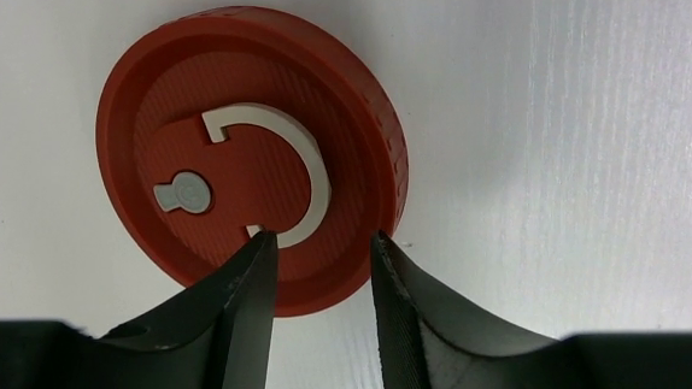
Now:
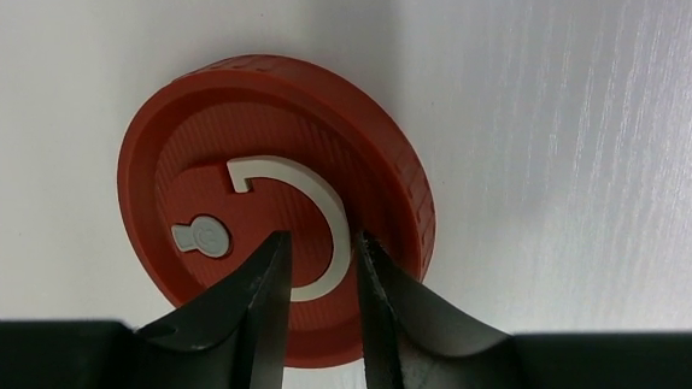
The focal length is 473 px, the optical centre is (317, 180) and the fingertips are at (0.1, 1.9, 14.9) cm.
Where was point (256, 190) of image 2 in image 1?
[232, 138]
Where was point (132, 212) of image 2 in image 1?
[112, 177]
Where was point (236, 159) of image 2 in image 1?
[212, 110]
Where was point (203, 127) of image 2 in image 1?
[177, 80]
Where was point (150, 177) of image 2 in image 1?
[128, 138]
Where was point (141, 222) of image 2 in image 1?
[123, 186]
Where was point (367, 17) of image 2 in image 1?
out of view
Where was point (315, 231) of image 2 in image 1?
[292, 175]
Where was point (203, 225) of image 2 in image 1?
[184, 182]
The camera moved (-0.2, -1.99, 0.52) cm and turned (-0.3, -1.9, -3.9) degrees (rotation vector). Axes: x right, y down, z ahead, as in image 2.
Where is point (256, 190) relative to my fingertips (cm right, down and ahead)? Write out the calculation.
In image 1: (232, 138)
Lens distortion: small
Corrected for the turn = (232, 138) rotated by (0.3, 1.9, 3.9) degrees = (251, 131)
Disparity in y = 131 - 190 = -59 px
Pixels from centre = 131 - 180 = -49 px
Depth = (focal length × move down - pixels from centre × move ahead) / disparity = (473 × (-1.99) - (-49) × 0.52) / (-59) = (-941.27 - (-25.48)) / (-59) = -915.79 / (-59) = 15.5 cm
Right of the camera = (x - centre x) × depth / focal length = (256 - 317) × 15.5 / 473 = -2.0 cm
Down from the camera = (y - centre y) × depth / focal length = (190 - 180) × 15.5 / 473 = 0.3 cm
From the fingertips = (right, down, depth) - fingertips = (-2.0, 0.3, 15.5) - (0.1, 1.9, 14.9) = (-2.1, -1.6, 0.6) cm
Between the fingers? no
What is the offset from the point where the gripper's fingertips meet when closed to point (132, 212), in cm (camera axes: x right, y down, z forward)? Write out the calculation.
In image 1: (112, 177)
Lens distortion: small
Corrected for the turn = (112, 177) rotated by (0.3, 1.9, 3.9) degrees = (131, 161)
Disparity in y = 161 - 212 = -51 px
Pixels from centre = 161 - 180 = -19 px
Depth = (focal length × move down - pixels from centre × move ahead) / disparity = (473 × (-1.99) - (-19) × 0.52) / (-51) = (-941.27 - (-9.88)) / (-51) = -931.39 / (-51) = 18.3 cm
Right of the camera = (x - centre x) × depth / focal length = (132 - 317) × 18.3 / 473 = -7.2 cm
Down from the camera = (y - centre y) × depth / focal length = (212 - 180) × 18.3 / 473 = 1.2 cm
From the fingertips = (right, down, depth) - fingertips = (-7.2, 1.2, 18.3) - (0.1, 1.9, 14.9) = (-7.3, -0.7, 3.4) cm
Between the fingers? no
